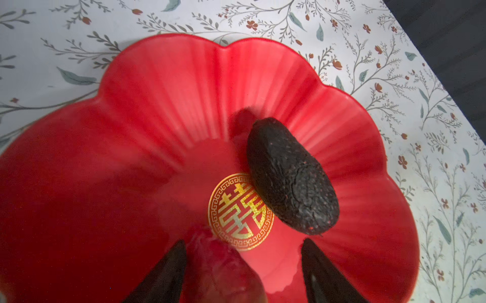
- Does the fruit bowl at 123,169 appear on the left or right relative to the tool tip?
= left
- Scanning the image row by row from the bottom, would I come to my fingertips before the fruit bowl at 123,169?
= yes
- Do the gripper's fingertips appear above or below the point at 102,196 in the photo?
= below
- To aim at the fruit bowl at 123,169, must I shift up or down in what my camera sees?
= up
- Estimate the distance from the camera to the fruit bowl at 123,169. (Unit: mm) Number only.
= 111
